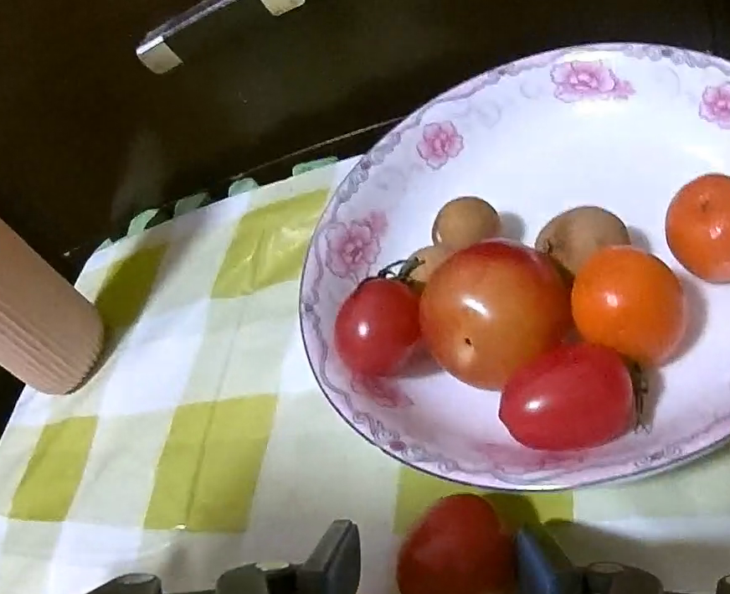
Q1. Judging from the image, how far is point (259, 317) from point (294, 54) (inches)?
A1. Approximately 5.6 inches.

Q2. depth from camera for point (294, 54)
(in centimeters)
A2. Around 31.2 centimeters.

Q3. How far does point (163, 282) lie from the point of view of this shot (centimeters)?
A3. It's 33.6 centimeters away.

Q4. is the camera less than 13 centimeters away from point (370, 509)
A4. No.

